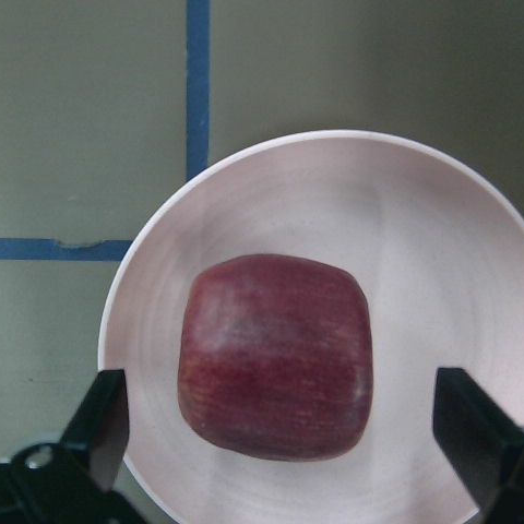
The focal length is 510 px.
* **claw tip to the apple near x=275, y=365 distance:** 0.006 m
